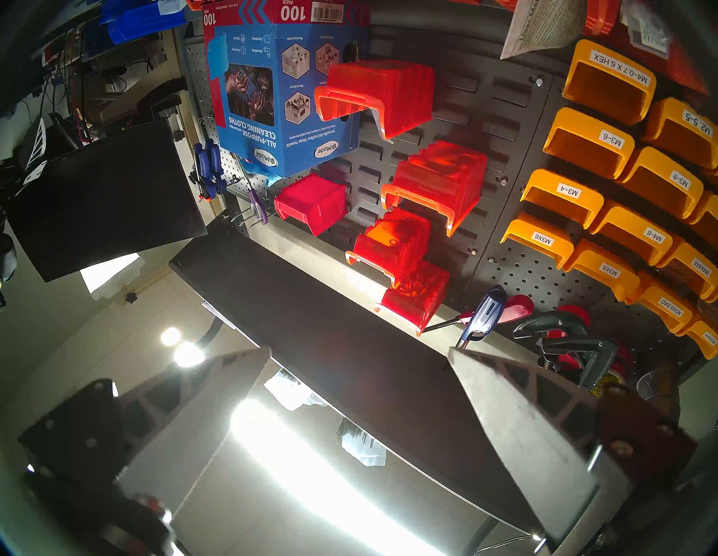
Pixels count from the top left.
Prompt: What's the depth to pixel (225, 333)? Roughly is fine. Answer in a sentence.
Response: The distance from the camera to pixel (225, 333) is 2218 millimeters.

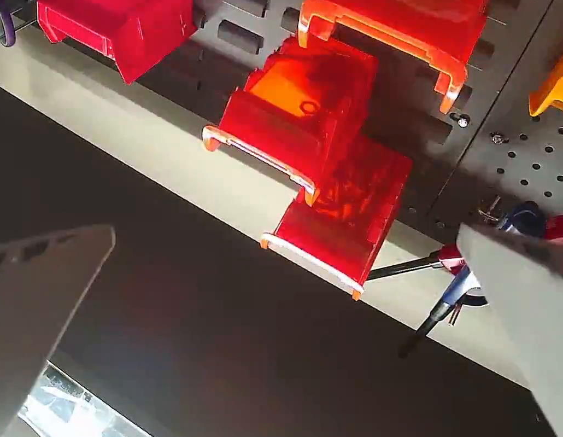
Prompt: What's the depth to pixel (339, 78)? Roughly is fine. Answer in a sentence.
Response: The distance from the camera to pixel (339, 78) is 457 millimeters.

